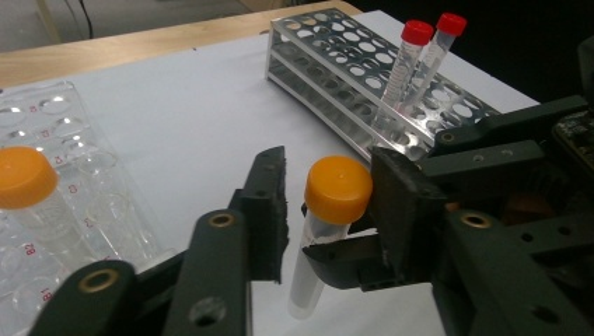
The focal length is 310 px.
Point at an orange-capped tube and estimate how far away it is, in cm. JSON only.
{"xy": [339, 178], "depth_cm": 9.7}
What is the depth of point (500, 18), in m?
0.849
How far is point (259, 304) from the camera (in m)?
0.205
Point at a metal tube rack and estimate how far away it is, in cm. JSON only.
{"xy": [331, 58], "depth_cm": 29.6}
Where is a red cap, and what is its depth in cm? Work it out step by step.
Location: (418, 32)
Endpoints: (405, 28), (428, 37)
Size in pixels = √((428 - 405)² + (37 - 28)²) = 25 px
True size ≈ 1.9 cm
Distance from the camera = focal length × true size / size in pixels = 310 × 1.9 / 25 = 23.6 cm
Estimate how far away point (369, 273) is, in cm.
10.3
